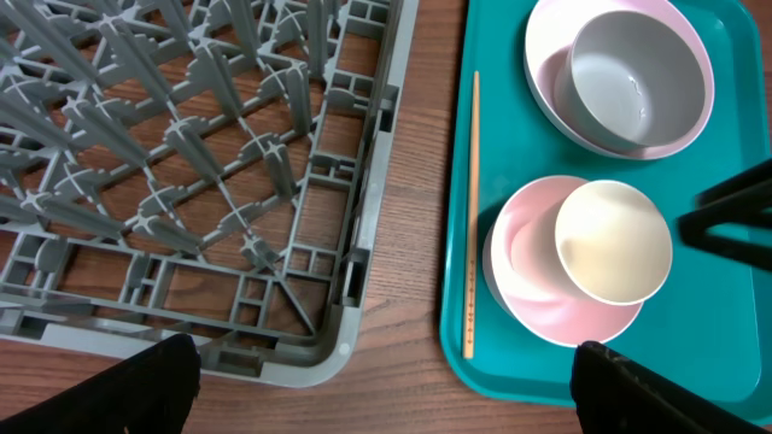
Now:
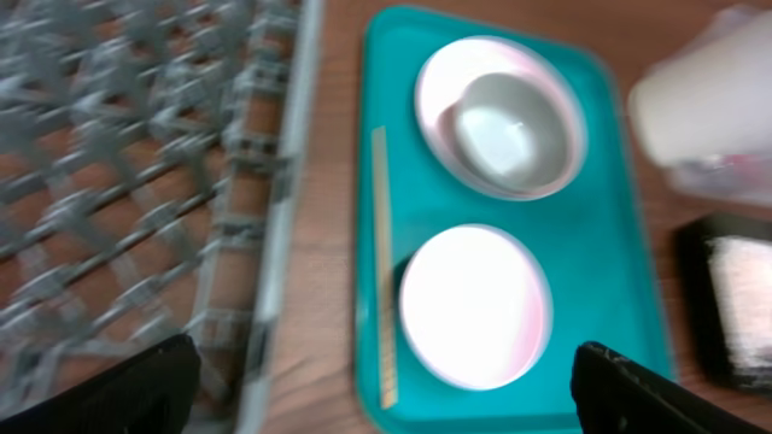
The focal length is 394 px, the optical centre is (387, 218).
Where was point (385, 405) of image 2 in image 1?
[466, 355]
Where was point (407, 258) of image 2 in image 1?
[494, 209]
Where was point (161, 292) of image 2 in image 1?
[258, 219]
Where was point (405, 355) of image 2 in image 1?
[491, 309]
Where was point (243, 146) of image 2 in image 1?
[340, 82]
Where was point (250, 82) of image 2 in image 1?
[350, 15]
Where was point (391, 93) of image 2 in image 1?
[494, 35]
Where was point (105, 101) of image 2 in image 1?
[214, 32]
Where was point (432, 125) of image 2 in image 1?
[536, 71]
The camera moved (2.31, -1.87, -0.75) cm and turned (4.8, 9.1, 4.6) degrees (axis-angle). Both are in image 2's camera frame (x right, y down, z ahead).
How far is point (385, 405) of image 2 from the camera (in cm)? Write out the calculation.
Match in image 1: (466, 355)
Lens distortion: small
Corrected for the turn = (466, 355) rotated by (-4.8, -9.1, -4.6) degrees = (416, 385)
Parallax in x = 416 - 385 = 31 px
Pixels from centre = 416 - 387 = 29 px
Depth = (focal length · move right - pixels from centre · move ahead) / parallax = (394 · 2.31 - 29 · (-0.75)) / 31 = (910.14 - (-21.75)) / 31 = 931.89 / 31 = 30.1 cm
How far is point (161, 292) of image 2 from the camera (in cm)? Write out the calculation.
Match in image 1: (258, 219)
Lens distortion: small
Corrected for the turn = (258, 219) rotated by (-4.8, -9.1, -4.6) degrees = (185, 267)
Parallax in y = 267 - 292 = -25 px
Pixels from centre = 267 - 218 = 49 px
Depth = (focal length · move down - pixels from centre · move ahead) / parallax = (394 · (-1.87) - 49 · (-0.75)) / (-25) = (-736.78 - (-36.75)) / (-25) = -700.03 / (-25) = 28.0 cm
